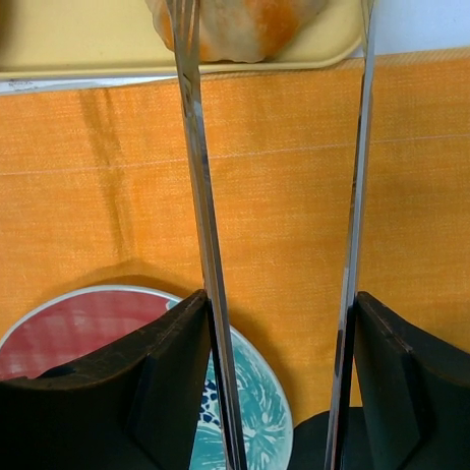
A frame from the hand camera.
Q: Relative to the gripper, how far over to the left or right is the bread roll at pixel 238,20?
A: left: 22 millimeters
Q: Which side would I find the yellow tray at pixel 60,46 on relative to my fingers, left or right?
A: left
Q: How far must the end effector move forward until its tips are level with the bread roll at pixel 238,20?
A: 135 millimeters
Q: Along the direction of approach, how far does the yellow tray at pixel 60,46 lie ahead of the tips?
A: 160 millimeters
